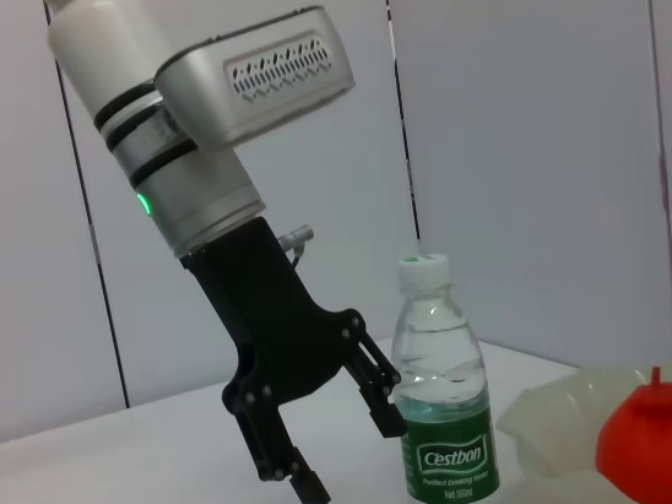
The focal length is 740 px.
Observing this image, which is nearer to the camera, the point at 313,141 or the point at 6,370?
the point at 6,370

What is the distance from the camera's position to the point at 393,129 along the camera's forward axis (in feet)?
3.182

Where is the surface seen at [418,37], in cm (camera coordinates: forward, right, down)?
(90.7, 10.0, -26.0)

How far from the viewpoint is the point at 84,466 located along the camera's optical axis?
2.295 feet

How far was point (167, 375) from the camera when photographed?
892 millimetres

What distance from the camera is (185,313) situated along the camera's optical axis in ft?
2.928

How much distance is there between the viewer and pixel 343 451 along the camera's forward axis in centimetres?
63.9

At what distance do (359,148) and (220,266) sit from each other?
0.609m

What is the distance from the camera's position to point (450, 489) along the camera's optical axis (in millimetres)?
454

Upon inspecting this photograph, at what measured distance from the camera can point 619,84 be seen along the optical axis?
25.80 inches

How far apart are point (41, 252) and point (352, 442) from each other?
414 millimetres

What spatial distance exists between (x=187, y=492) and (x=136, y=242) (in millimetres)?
348

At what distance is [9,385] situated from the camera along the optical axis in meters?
0.826

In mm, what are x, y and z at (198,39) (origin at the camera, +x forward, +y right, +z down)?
(864, -159, -244)

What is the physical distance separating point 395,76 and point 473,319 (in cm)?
32.7

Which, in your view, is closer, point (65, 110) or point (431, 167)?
point (65, 110)

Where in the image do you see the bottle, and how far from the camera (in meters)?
[448,422], 0.449 meters

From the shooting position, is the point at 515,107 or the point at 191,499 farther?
the point at 515,107
